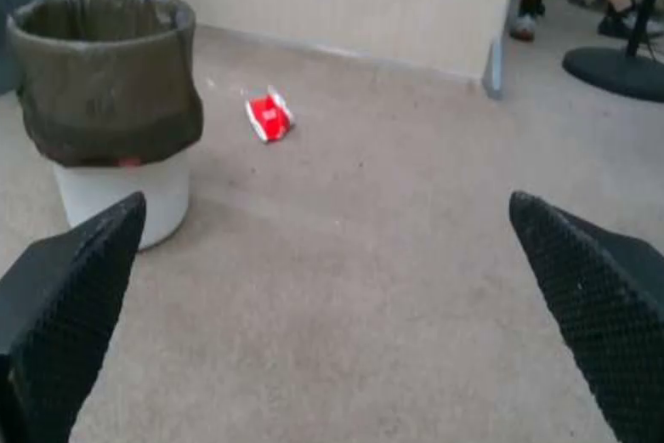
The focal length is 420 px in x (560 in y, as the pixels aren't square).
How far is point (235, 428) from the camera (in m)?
0.449
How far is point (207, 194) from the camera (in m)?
0.783
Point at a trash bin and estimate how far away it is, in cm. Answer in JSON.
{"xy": [107, 107], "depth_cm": 53.7}
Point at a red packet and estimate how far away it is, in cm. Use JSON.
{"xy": [269, 115], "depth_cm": 100.3}
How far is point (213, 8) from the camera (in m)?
1.582
